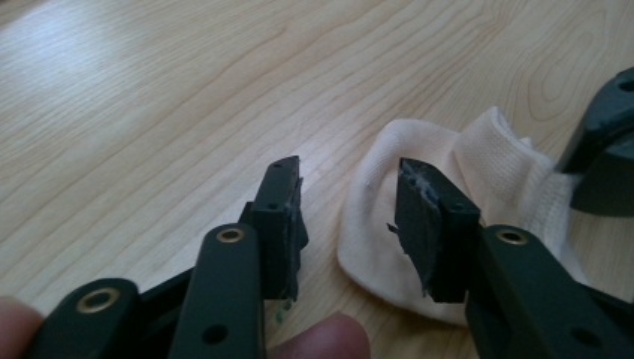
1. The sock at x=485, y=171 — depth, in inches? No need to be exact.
5in.
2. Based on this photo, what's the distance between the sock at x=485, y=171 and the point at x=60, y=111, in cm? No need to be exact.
16cm.
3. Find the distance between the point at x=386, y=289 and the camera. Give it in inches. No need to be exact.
4in.
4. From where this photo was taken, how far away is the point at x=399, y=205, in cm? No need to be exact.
10cm.
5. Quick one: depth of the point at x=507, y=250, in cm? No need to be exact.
6cm.
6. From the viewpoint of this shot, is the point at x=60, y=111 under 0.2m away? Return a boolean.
True
